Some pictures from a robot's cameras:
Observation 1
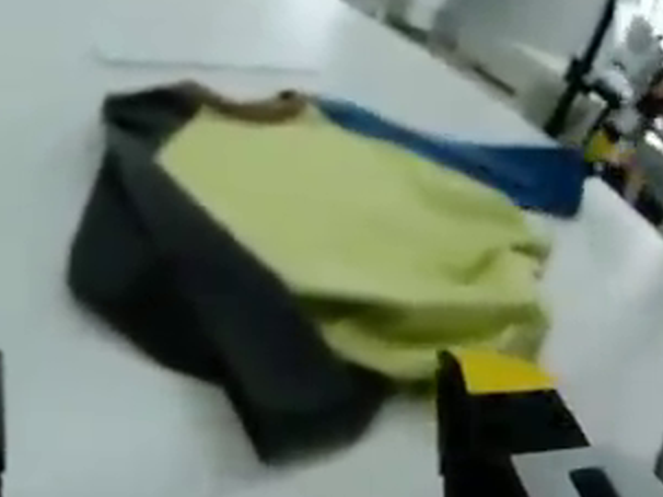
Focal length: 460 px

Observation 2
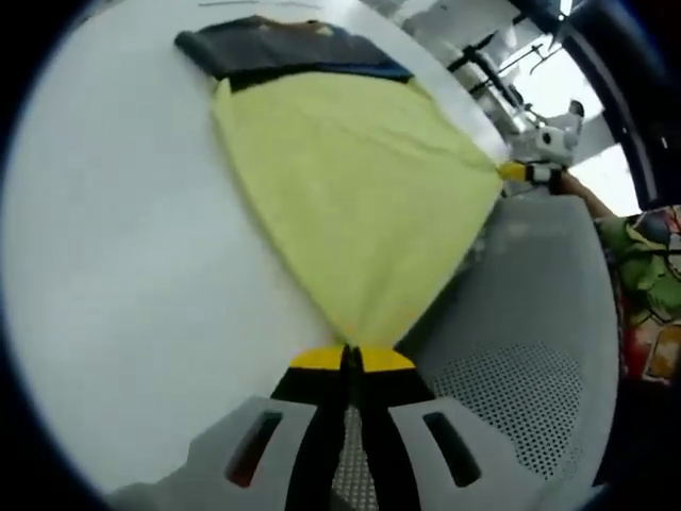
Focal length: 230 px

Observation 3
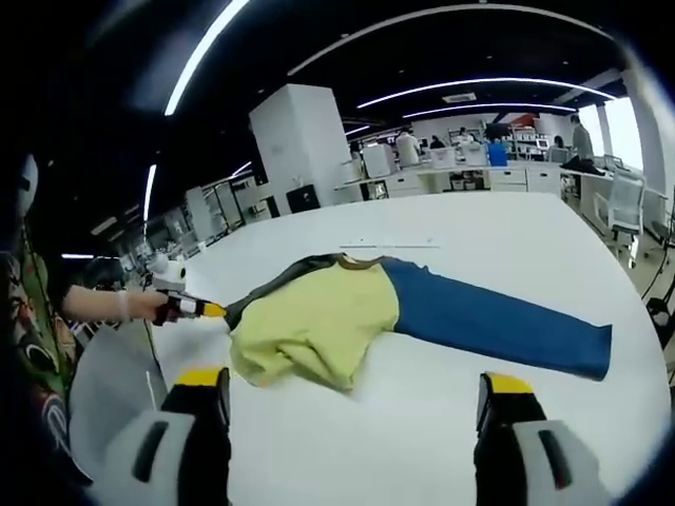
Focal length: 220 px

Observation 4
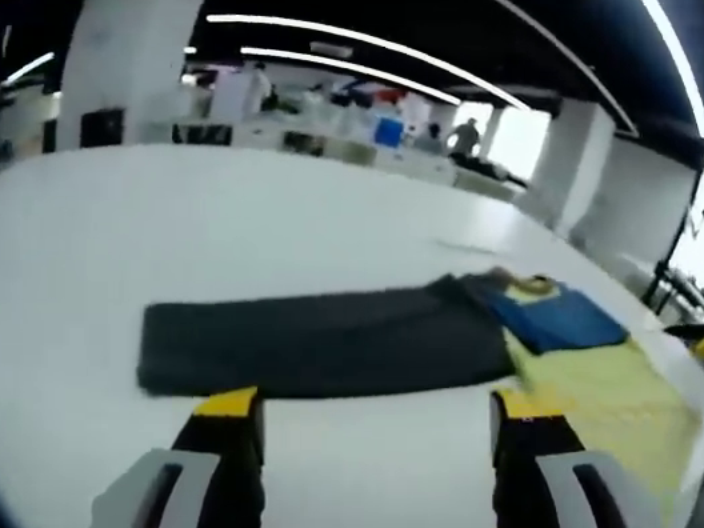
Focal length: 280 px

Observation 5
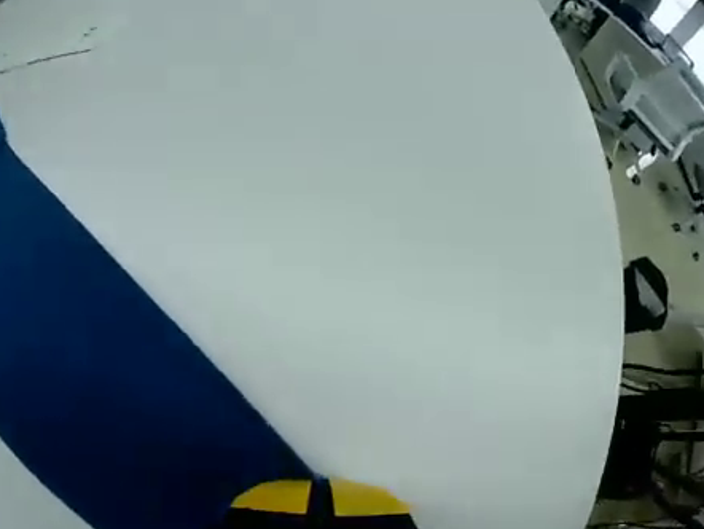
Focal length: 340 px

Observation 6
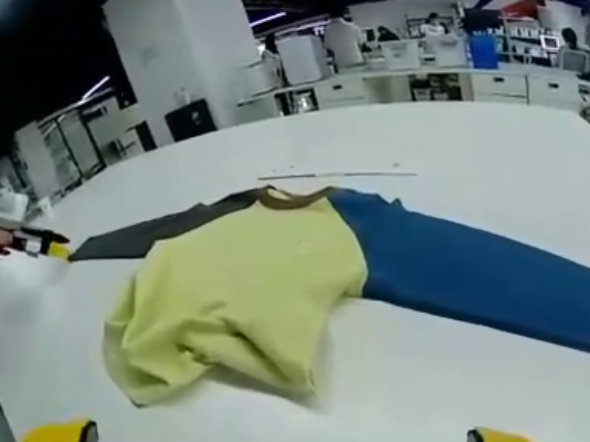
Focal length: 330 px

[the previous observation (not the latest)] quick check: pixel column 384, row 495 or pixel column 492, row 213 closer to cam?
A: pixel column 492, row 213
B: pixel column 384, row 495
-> B: pixel column 384, row 495
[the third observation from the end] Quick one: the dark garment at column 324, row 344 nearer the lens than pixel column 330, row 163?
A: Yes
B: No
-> A: Yes
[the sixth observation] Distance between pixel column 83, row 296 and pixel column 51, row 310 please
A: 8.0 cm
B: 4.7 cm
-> A: 8.0 cm
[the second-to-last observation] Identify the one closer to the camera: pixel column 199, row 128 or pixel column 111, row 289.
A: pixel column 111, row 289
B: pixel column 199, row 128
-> A: pixel column 111, row 289
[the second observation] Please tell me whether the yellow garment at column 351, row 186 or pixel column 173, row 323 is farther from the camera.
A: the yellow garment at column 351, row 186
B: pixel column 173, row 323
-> A: the yellow garment at column 351, row 186
